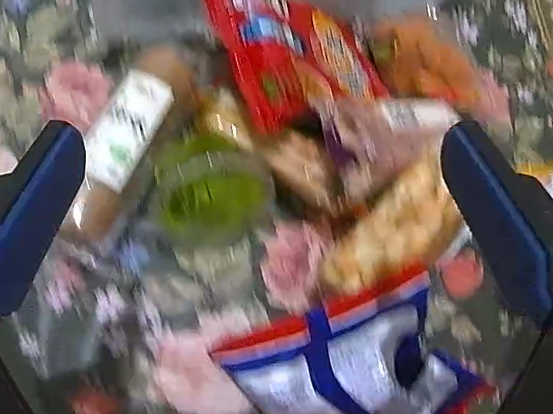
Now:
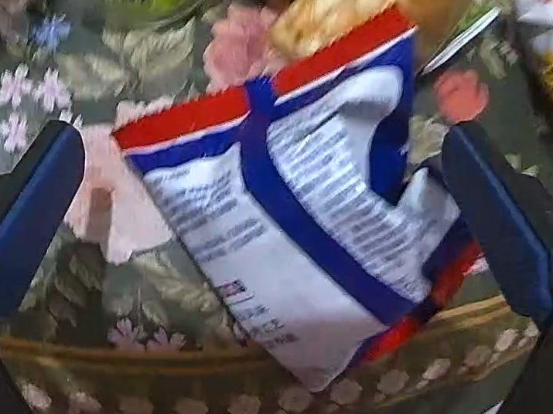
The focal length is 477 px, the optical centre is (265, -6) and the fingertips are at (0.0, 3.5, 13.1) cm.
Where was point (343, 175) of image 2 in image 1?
[379, 378]
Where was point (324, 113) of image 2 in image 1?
[365, 337]
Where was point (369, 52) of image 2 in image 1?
[396, 293]
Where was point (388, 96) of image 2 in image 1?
[410, 325]
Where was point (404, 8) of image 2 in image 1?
[423, 261]
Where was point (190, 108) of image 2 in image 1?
[266, 333]
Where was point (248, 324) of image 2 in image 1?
out of view
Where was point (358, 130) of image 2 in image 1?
[388, 348]
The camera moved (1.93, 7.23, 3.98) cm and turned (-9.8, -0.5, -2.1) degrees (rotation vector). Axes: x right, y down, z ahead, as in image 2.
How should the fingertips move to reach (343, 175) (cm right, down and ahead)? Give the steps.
In image 1: (379, 378)
Lens distortion: too large to triangulate
Depth by eye ≈ 11.2 cm
Right of the camera ≈ 1.9 cm
Down from the camera ≈ 4.5 cm
Offset = (right, down, depth) − fingertips = (1.9, 4.5, 11.2) − (0.0, 3.5, 13.1) = (1.9, 1.0, -1.9) cm
Would the fingertips close on that exact spot? yes
